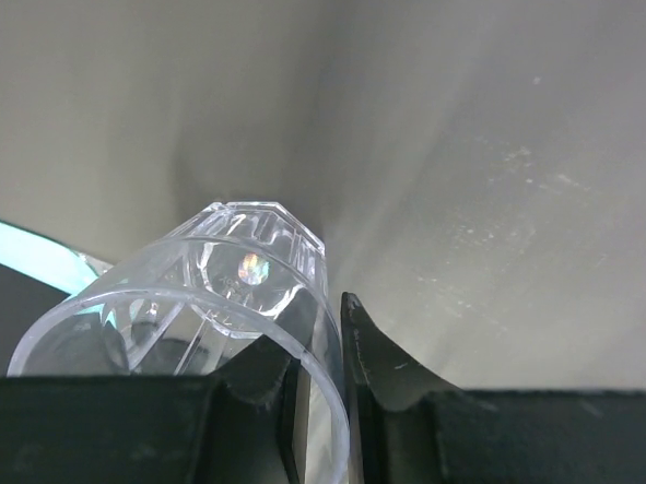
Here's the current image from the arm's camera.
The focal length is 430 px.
distance camera to the surface at <298, 475>: 3.7 inches
3D dist the surface at <83, 172> to the surface at <578, 263>: 7.9 inches
deeper of the surface at <251, 354> and the surface at <94, 141>: the surface at <94, 141>
3D distance between the surface at <94, 141> and the surface at <365, 23>: 4.4 inches
the surface at <578, 263> observed depth: 6.5 inches
depth at the surface at <83, 172>: 6.8 inches
measured depth of the surface at <365, 23>: 5.3 inches
